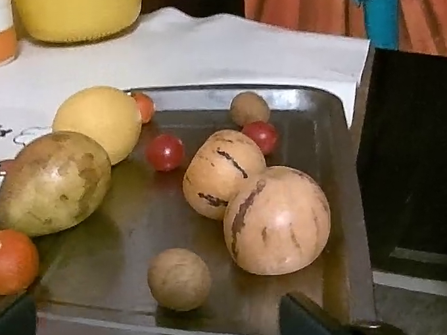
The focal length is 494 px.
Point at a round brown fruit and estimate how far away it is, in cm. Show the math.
Pixel: (179, 279)
Endpoints: (147, 279), (211, 279)
Size in the image = 211 - 147 = 64 px
Real size ≈ 2.7 cm
Depth = focal length × real size / size in the image = 494 × 2.7 / 64 = 20.8 cm
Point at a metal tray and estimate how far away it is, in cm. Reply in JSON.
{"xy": [343, 149], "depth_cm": 29.4}
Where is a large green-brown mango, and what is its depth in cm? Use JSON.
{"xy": [55, 191], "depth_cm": 24.9}
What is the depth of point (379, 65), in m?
0.863
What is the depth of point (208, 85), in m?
0.413
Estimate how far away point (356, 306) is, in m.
0.178
